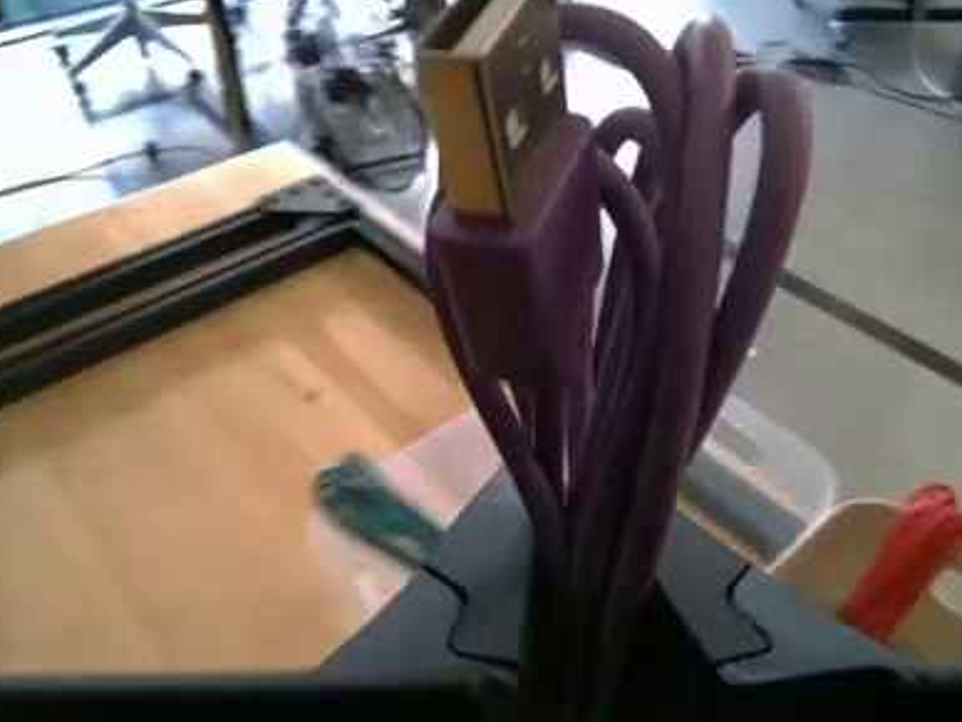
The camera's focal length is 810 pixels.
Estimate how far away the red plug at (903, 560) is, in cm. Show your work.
Physical size ≈ 2.3 cm
Edge pixels: (884, 544), (931, 584)
Apparent size = √((931 - 884)² + (584 - 544)²) = 62 px
Distance from the camera = focal length × physical size / apparent size = 810 × 2.3 / 62 = 30.0 cm
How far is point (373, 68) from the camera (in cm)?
213.0
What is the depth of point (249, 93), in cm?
264.4
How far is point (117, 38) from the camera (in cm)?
280.5
